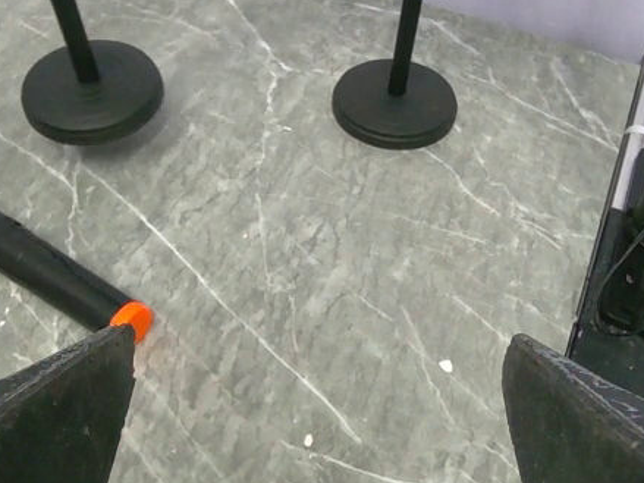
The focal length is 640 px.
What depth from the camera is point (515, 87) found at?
2.048ft

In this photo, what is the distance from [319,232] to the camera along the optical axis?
0.497 meters

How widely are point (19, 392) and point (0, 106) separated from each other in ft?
1.836

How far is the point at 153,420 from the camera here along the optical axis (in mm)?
396

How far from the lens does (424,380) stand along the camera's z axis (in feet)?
1.370

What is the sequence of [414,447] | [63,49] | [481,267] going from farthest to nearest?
[63,49] > [481,267] > [414,447]

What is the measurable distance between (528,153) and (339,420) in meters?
0.308

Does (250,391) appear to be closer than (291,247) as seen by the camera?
Yes

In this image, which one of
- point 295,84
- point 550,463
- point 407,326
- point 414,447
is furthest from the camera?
point 295,84

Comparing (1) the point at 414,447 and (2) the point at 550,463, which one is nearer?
(2) the point at 550,463

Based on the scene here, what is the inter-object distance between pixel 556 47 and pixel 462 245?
0.309 metres

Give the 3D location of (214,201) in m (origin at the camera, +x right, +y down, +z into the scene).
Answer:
(-0.086, -0.031, 0.516)

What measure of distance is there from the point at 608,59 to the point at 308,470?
0.533m

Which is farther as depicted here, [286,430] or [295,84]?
[295,84]

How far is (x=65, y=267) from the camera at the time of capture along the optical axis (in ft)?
1.421

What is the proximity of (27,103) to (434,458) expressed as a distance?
40.4 centimetres

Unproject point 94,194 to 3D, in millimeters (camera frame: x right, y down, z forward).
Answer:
(-183, -37, 517)

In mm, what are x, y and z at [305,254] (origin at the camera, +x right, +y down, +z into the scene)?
(-12, 11, 484)

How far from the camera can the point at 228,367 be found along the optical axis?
1.378 feet

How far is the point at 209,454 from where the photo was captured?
1.256ft

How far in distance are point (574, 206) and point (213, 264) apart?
0.980 ft

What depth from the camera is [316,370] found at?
1.379 ft

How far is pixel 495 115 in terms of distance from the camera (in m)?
0.597
